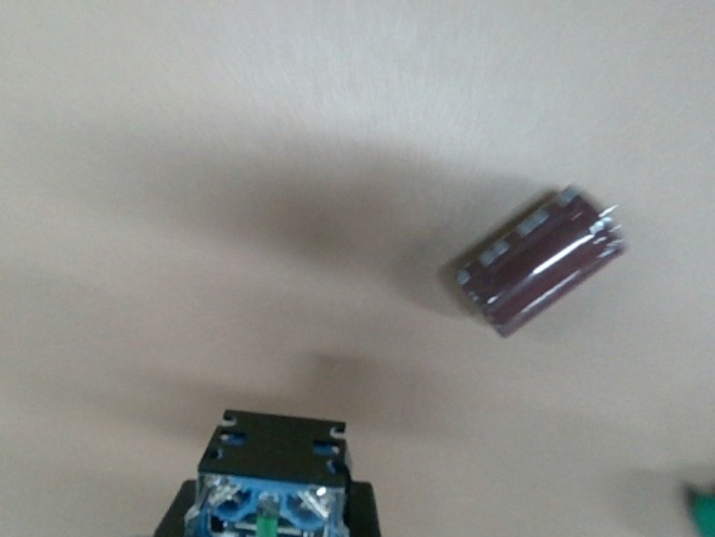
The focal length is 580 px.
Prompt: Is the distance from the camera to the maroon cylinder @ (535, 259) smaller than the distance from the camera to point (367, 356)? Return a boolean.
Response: true

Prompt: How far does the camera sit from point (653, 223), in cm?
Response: 22 centimeters

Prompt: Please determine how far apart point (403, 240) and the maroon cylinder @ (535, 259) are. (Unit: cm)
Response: 5 centimeters

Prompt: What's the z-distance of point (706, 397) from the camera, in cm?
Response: 24 centimeters

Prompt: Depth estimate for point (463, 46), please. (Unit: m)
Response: 0.21 meters

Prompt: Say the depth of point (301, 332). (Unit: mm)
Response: 231 millimeters

